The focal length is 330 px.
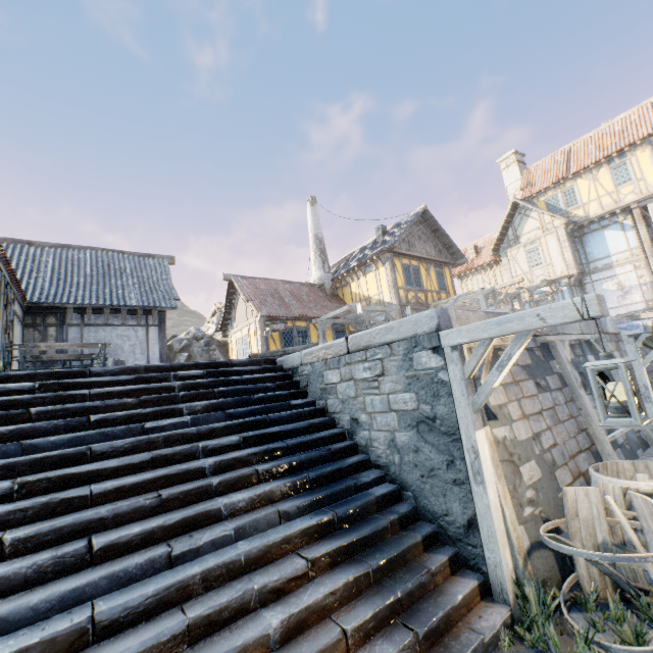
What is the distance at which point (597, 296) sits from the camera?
271cm

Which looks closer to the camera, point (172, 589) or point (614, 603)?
point (172, 589)

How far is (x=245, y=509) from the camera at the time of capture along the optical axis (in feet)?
12.0

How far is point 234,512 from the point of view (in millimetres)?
3580

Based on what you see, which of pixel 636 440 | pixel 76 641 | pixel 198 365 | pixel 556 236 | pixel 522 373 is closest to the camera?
pixel 76 641

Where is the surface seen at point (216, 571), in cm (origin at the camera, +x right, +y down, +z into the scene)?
(-98, 219, 292)

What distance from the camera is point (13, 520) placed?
2.96 meters

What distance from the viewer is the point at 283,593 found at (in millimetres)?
2963

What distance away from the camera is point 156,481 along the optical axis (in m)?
3.65

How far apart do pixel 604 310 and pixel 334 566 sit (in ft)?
11.4

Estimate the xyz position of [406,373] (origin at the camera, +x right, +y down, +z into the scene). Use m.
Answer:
(1.06, 0.63, 4.30)

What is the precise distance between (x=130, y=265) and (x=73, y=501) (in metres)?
12.4

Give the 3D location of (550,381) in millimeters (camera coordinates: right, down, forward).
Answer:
(3816, 930, 5562)

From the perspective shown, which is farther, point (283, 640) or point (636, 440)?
point (636, 440)

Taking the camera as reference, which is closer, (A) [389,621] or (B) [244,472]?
(A) [389,621]

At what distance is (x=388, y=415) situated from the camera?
4.56m

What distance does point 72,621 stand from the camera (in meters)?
2.35

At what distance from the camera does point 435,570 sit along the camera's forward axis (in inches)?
135

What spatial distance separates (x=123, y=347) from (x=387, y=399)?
1101 centimetres

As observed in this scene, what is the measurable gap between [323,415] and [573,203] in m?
22.7

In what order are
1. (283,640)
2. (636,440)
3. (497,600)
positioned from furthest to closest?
(636,440) > (497,600) > (283,640)

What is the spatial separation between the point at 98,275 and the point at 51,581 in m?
12.1

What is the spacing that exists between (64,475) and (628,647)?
5.28m
